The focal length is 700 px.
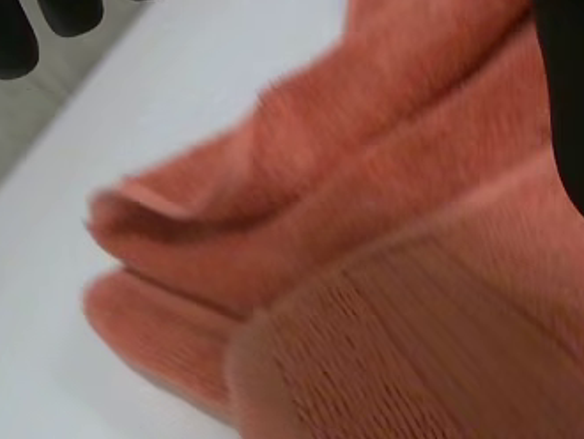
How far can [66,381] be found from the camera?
13.62 inches

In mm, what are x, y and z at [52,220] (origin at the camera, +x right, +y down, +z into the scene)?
(-171, 1, 489)

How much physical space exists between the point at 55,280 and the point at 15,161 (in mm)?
258

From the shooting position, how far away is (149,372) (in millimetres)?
305

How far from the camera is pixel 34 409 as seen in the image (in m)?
0.349

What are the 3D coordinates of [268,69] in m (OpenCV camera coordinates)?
(-0.015, -0.090, 0.415)

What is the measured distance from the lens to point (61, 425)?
327 mm

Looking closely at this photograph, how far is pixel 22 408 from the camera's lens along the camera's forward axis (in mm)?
357

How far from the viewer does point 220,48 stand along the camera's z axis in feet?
1.582

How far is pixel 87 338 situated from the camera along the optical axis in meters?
0.357

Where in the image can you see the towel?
(448,335)

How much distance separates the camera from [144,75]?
0.556 metres
